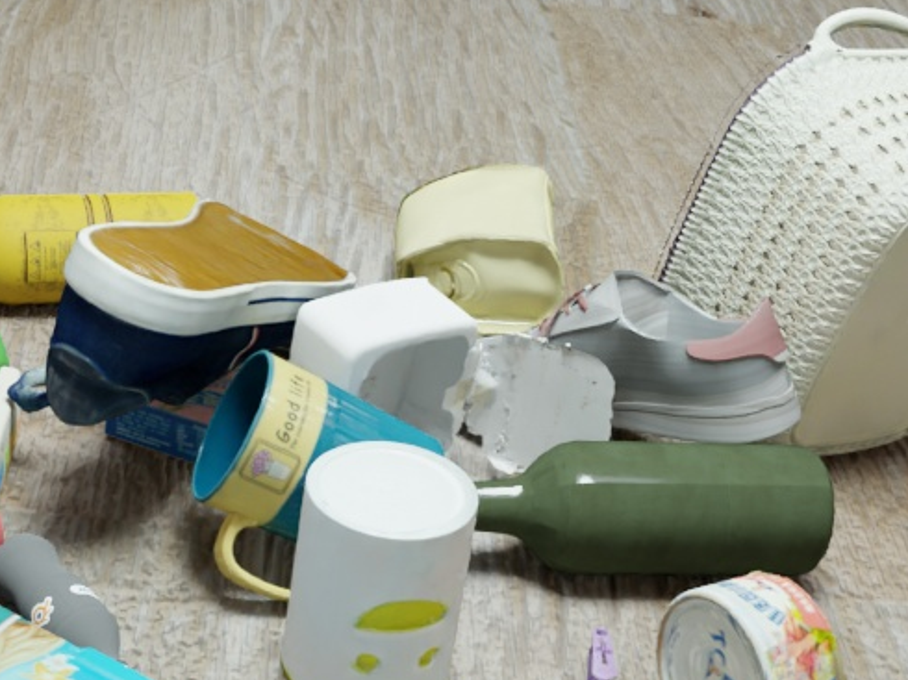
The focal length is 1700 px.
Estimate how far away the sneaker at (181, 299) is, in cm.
94.9
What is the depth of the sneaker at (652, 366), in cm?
98.5
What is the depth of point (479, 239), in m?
1.107
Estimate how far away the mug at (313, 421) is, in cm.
86.6
